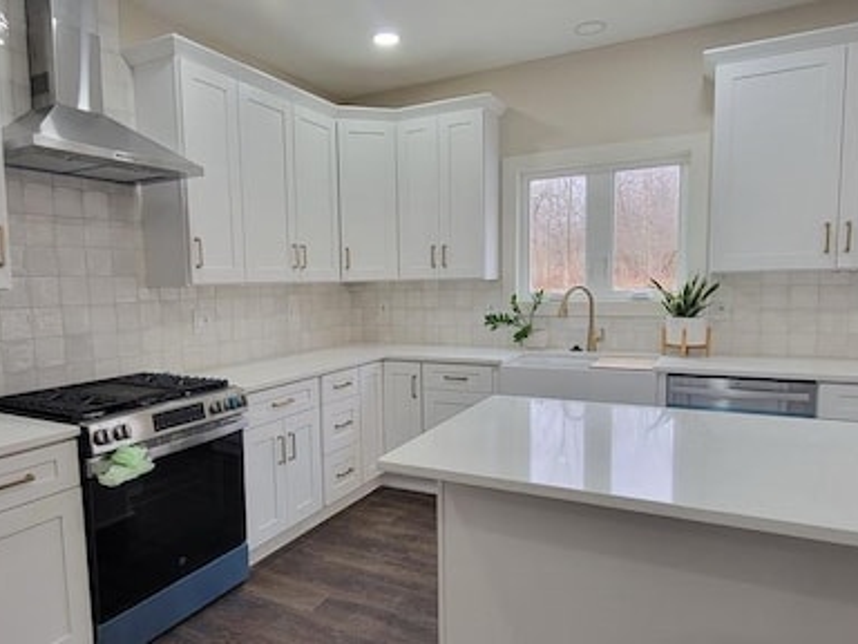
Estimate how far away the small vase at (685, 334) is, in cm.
314.6
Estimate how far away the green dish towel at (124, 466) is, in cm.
195.4
